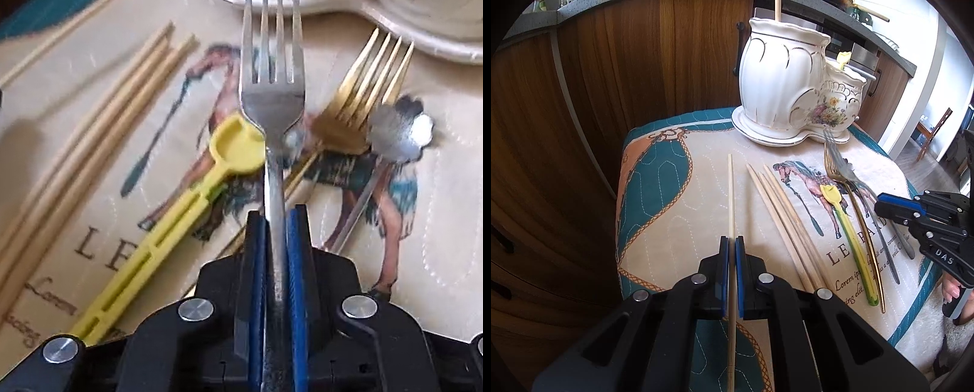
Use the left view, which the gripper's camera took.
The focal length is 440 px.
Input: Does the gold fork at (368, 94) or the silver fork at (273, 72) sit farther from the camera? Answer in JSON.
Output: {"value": "gold fork"}
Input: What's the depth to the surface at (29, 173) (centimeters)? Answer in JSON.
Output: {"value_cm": 18.3}
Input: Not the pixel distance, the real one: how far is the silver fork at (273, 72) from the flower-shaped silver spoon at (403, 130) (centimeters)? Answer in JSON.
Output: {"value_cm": 6.0}
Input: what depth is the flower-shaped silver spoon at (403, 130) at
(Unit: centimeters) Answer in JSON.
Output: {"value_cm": 16.7}
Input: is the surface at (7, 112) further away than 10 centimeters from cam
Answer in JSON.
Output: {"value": true}
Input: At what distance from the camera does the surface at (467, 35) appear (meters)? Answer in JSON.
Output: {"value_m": 0.162}
